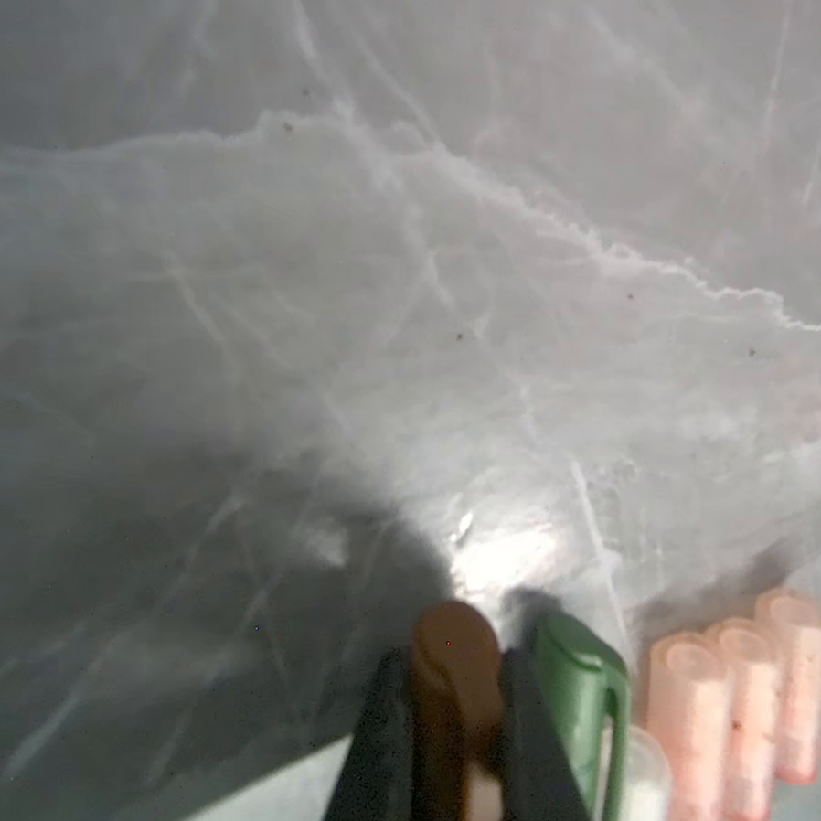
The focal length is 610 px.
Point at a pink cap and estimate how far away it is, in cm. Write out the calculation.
Pixel: (689, 672)
Edge pixels: (658, 741), (728, 745)
Size in pixels = sqrt((728 - 658)^2 + (745 - 741)^2) = 70 px
Real size ≈ 1.4 cm
Depth = focal length * real size / size in pixels = 610 * 1.4 / 70 = 12.2 cm
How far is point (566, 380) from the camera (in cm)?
10.4
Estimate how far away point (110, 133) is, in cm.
6.9
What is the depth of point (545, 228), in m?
0.097
